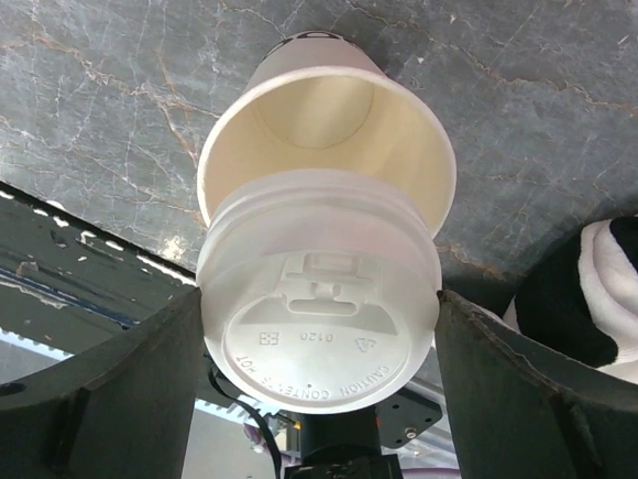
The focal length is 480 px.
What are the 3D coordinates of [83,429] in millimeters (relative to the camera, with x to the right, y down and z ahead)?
(-36, 29, 71)

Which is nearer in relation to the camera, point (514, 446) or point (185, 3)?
point (514, 446)

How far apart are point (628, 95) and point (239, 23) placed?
0.710ft

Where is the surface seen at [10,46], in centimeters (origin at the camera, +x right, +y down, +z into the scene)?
(-15.1, -9.4, 23.4)

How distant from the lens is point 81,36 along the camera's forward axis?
23.3 centimetres

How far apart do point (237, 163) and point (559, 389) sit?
136 mm

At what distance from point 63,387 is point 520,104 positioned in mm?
262

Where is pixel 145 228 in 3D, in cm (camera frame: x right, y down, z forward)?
(-10.9, -0.7, 30.0)

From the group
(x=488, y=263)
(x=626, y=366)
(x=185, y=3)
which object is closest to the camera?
(x=185, y=3)

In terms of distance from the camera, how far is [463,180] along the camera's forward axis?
291 millimetres

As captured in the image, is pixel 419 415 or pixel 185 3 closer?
pixel 185 3

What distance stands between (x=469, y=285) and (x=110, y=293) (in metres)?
0.253

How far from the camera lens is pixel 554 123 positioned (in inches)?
10.70

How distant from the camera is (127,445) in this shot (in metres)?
0.087

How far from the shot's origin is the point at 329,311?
137 mm

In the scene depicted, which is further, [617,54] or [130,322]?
[130,322]

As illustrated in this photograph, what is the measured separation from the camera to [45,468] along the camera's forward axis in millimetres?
62

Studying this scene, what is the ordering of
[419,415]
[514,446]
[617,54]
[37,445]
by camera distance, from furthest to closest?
[419,415], [617,54], [514,446], [37,445]

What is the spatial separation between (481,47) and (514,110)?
42 mm

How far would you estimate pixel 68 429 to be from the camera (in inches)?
2.67

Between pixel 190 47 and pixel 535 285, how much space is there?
256 mm

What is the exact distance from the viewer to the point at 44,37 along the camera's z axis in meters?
0.232

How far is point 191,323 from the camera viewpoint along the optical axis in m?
0.128
